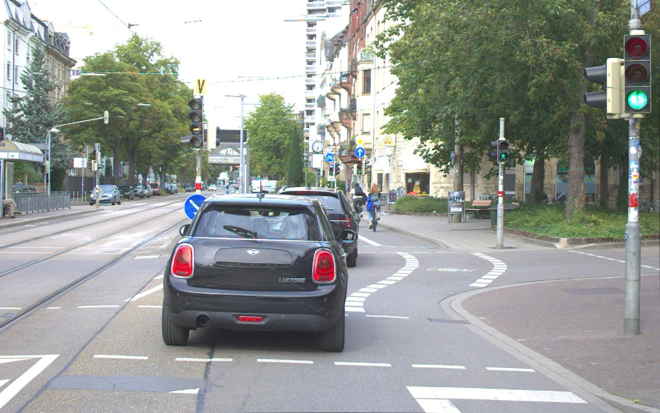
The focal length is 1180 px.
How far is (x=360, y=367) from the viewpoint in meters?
10.2

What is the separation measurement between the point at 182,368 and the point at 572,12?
77.7ft

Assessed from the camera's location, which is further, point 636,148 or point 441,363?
point 636,148

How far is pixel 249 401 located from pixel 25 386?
1.69 meters

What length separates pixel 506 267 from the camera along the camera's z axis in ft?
74.5

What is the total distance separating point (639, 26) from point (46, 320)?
23.1 metres

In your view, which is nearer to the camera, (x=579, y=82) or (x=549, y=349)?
(x=549, y=349)

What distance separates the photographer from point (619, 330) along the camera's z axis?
1306 cm

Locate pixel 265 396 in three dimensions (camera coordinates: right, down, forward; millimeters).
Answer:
(-457, 1411, 8598)

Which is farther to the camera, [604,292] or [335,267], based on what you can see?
[604,292]

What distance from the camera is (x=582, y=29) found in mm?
36384

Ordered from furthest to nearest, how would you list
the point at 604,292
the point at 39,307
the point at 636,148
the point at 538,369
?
the point at 636,148 → the point at 604,292 → the point at 39,307 → the point at 538,369

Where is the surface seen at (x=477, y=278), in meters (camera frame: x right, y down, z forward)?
(2.61, 1.32, 20.55)

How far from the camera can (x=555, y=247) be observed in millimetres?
30325

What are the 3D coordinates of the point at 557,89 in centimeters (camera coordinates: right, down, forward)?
(649, -315, 3330)

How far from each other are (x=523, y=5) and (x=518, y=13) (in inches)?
10.1

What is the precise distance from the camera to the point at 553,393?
935 centimetres

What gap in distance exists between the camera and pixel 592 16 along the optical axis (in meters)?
31.9

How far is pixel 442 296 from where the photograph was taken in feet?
57.5

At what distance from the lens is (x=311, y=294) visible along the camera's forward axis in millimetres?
10207

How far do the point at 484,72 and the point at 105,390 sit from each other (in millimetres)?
25619

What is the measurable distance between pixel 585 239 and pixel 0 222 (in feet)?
58.1

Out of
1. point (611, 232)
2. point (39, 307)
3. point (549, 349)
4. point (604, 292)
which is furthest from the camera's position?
point (611, 232)
